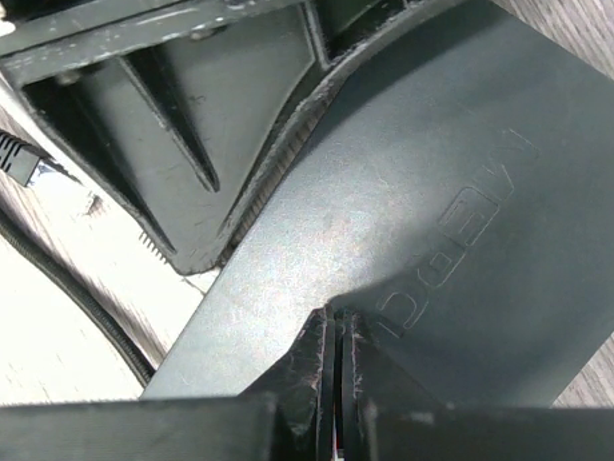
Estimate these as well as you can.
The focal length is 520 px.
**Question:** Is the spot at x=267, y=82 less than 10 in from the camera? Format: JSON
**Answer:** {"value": true}

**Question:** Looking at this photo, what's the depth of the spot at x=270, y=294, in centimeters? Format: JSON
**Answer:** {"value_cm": 15.6}

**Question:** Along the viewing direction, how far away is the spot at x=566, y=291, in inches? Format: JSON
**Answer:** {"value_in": 5.3}

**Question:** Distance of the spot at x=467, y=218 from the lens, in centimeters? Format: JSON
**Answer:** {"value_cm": 14.1}

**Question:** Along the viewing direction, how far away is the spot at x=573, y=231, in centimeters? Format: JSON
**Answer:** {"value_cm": 13.4}

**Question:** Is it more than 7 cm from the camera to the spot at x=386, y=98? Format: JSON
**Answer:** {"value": true}

